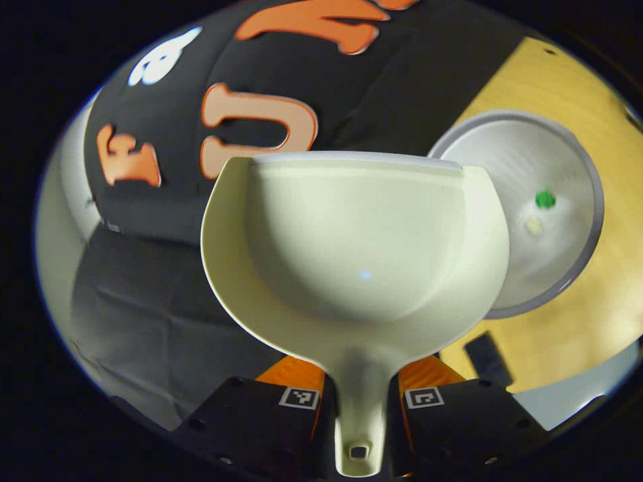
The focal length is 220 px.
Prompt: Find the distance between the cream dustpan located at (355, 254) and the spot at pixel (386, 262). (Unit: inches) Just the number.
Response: 0.8

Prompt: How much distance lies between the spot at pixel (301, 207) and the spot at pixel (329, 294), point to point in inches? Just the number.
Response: 2.7

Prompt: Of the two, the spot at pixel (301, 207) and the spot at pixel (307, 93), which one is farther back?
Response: spot at pixel (307, 93)

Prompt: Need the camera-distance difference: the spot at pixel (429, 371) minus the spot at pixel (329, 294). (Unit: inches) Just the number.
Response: -2.3

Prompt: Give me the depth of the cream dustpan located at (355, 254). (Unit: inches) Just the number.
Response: 5.3

